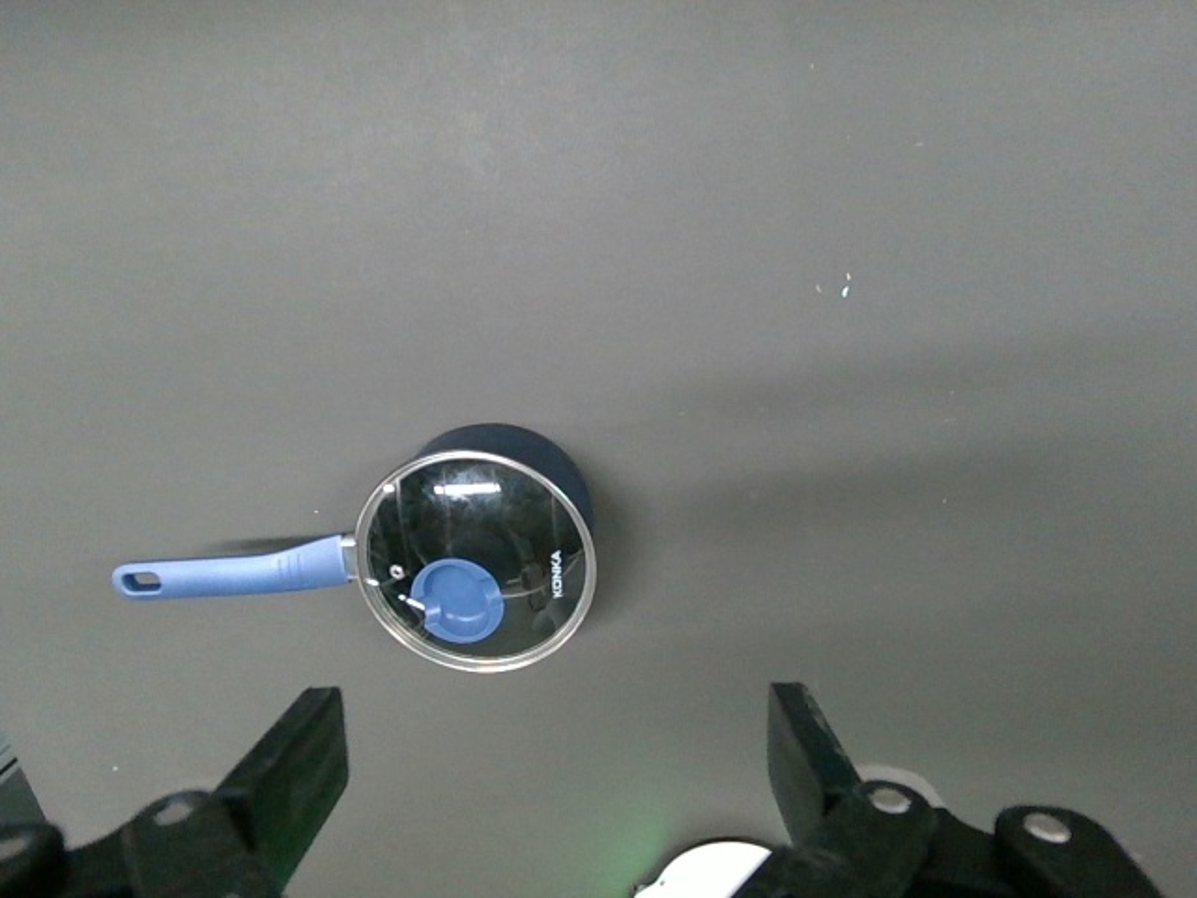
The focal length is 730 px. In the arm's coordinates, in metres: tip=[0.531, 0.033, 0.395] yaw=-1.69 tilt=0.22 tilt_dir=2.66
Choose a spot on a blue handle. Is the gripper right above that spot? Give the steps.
Blue handle: at (313, 565)
Going straight down, the gripper lands at: (631, 385)
Offset right in the picture ~ -0.222 m
Offset up in the picture ~ -0.110 m
Picture right, in the arm's axes = (cos(yaw), sin(yaw)) = (cos(-1.69), sin(-1.69)) = (-0.119, -0.993)
Picture up, in the arm's axes = (-sin(yaw), cos(yaw)) = (0.993, -0.119)
Move = offset right * picture right + offset up * picture up = -0.222 * (-0.119, -0.993) + (-0.110) * (0.993, -0.119) = (-0.083, 0.234) m
Target = tip + move = (0.531, 0.033) + (-0.083, 0.234) = (0.448, 0.267) m
Distance to move = sqrt((-0.083)**2 + 0.234**2) = 0.248 m
Lined up (within 0.02 m)? 0.248 >= 0.02, so no
